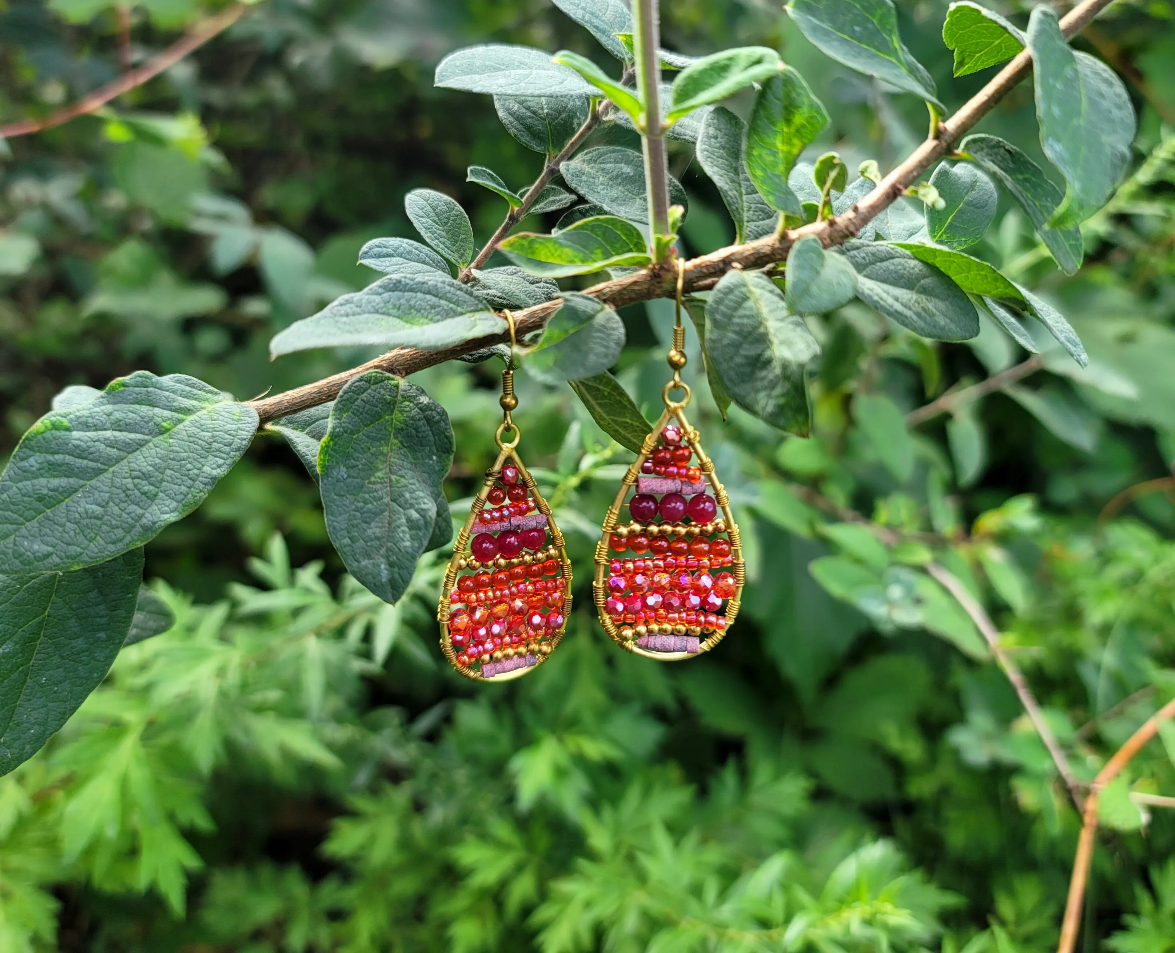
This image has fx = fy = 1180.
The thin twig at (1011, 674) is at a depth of 30 centimetres.
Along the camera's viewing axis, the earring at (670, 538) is 19 centimetres out.
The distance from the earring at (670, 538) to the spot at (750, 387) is 4 centimetres.
